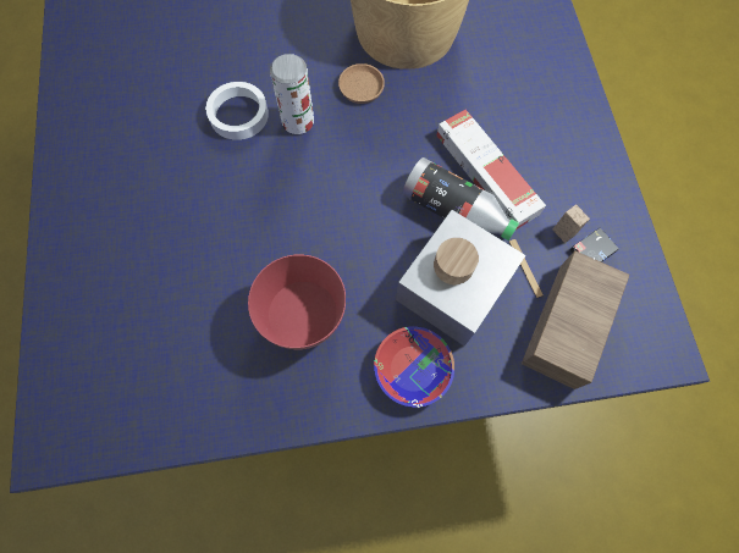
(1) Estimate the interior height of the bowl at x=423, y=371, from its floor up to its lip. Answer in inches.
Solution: 0.8 inches
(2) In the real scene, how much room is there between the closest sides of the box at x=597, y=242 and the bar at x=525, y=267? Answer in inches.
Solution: 2.8 inches
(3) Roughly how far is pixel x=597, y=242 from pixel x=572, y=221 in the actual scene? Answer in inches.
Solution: 2.6 inches
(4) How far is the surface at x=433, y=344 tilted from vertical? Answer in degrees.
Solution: 44 degrees
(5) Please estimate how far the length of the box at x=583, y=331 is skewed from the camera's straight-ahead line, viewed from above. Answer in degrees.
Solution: 25 degrees
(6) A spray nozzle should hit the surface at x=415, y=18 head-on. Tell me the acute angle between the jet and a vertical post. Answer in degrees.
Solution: 89 degrees
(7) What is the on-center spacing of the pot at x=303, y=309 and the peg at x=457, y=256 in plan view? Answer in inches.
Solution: 8.4 inches
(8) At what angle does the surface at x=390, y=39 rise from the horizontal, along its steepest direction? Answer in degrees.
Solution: 85 degrees
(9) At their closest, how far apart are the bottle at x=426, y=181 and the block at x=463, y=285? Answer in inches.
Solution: 0.3 inches
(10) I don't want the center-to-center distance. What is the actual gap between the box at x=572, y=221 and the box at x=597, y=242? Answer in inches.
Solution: 0.5 inches
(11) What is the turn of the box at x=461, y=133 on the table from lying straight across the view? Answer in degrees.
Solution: 57 degrees
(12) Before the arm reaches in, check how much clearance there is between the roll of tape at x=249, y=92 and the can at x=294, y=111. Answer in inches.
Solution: 1.0 inches
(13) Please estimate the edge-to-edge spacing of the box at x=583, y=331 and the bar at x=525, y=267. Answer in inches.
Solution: 0.3 inches
